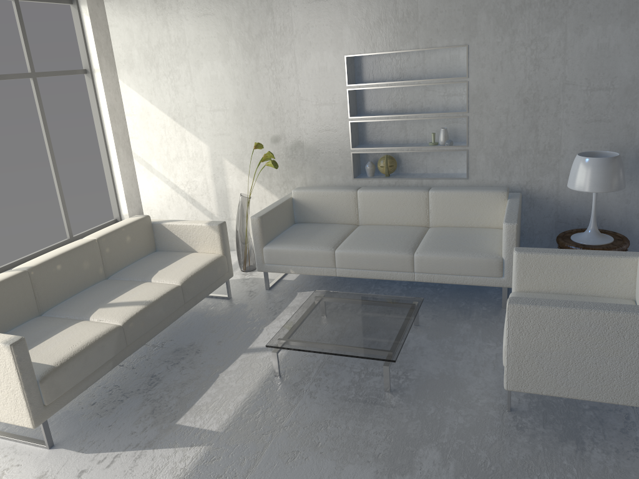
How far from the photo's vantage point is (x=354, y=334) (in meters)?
3.08

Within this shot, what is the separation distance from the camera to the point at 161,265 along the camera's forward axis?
153 inches

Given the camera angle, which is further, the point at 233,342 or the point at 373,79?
the point at 373,79

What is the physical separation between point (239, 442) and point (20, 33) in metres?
4.73

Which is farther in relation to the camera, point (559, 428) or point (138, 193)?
point (138, 193)

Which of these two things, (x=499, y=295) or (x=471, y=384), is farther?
(x=499, y=295)

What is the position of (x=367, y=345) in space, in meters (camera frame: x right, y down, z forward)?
(0.26, 0.57, 2.96)

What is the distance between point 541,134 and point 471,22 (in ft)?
3.11

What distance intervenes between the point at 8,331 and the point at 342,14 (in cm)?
315

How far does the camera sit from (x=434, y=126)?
446 cm

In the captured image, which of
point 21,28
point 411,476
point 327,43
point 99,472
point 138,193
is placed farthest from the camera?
point 138,193

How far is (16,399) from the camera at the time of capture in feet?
8.26

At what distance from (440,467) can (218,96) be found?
11.8 feet

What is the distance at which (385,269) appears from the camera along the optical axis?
3838 mm

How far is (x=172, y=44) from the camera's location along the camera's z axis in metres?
4.81

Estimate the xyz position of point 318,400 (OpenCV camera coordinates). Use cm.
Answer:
(0, 83, 285)

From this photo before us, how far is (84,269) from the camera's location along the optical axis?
357 centimetres

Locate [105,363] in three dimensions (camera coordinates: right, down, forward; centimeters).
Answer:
(-114, 66, 295)

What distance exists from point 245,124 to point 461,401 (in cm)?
305

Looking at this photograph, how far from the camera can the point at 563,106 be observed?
3886 mm

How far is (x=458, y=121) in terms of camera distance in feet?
14.4

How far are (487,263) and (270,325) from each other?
1476 millimetres

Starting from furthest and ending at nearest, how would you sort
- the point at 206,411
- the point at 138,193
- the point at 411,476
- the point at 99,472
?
the point at 138,193 > the point at 206,411 > the point at 99,472 > the point at 411,476
